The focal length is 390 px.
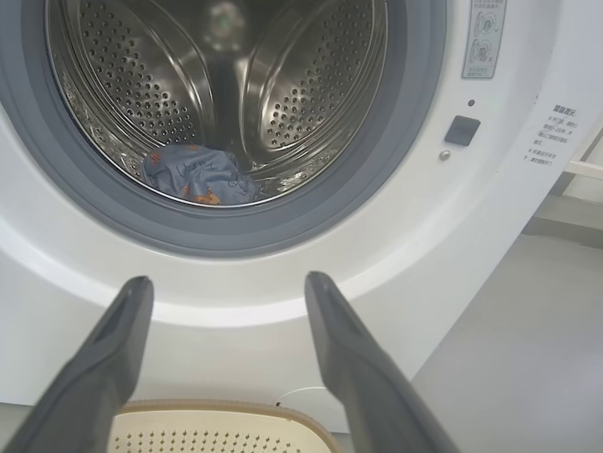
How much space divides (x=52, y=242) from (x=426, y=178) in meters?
0.332

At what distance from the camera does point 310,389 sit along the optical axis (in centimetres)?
46.6

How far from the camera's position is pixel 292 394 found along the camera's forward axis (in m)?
0.468

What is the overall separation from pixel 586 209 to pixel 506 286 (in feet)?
2.427

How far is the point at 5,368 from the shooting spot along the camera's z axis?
1.242ft

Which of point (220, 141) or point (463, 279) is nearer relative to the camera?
point (463, 279)

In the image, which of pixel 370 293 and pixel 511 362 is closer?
pixel 370 293

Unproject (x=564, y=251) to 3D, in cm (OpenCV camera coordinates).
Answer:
(80.2, 7.7, 127.9)

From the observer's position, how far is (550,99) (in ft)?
0.972

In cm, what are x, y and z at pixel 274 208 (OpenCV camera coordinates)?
(-2.5, -1.7, 37.1)

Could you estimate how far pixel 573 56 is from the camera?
28.0cm

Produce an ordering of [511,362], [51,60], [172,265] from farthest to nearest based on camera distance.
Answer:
[511,362]
[172,265]
[51,60]

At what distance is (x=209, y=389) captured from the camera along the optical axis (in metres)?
0.444

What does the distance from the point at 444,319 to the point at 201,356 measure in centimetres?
25.9

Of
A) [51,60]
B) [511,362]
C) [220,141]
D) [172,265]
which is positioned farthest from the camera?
[511,362]

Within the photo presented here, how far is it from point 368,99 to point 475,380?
0.604 metres

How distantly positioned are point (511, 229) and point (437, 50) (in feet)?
0.575

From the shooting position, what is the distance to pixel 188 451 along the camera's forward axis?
0.414 m

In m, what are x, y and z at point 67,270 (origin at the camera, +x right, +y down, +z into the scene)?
(-0.216, 0.042, 0.327)

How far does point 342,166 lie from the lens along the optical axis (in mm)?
348

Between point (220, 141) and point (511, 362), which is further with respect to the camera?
point (511, 362)

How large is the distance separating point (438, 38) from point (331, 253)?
0.197 m

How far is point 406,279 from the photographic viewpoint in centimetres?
38.0
